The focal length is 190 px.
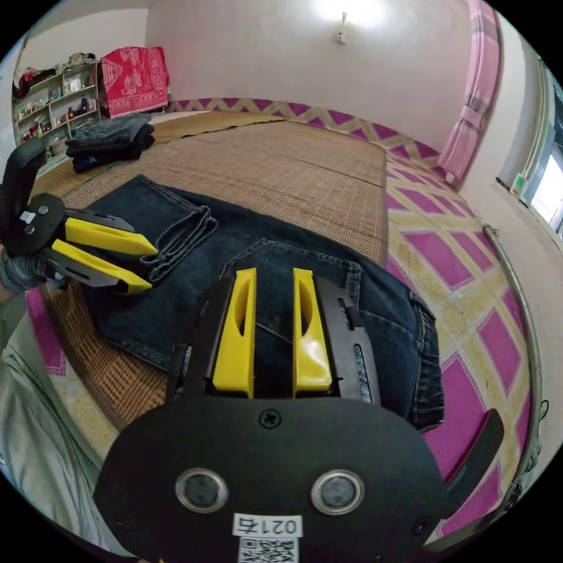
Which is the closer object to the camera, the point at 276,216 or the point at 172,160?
the point at 276,216

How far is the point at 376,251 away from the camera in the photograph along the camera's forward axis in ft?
1.171

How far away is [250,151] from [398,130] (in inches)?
60.36

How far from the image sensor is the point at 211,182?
45.8 cm

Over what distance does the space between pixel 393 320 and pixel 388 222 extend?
331 mm

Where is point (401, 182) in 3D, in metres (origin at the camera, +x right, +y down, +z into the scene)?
(0.571, -0.458, 0.720)

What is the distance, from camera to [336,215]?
0.421 metres

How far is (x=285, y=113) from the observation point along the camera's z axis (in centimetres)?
149.9

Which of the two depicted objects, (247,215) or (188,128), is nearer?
(247,215)

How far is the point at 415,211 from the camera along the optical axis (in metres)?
0.526

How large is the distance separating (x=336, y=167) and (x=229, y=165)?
0.415 meters

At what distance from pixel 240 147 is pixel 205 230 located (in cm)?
61.2

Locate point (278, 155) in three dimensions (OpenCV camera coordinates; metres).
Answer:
(-0.011, -0.497, 0.658)

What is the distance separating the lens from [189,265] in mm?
267

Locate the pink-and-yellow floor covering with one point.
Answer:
(463, 259)

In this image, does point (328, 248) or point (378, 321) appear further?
point (328, 248)

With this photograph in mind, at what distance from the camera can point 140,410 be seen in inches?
5.63

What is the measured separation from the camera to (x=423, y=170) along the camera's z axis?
1.108 meters
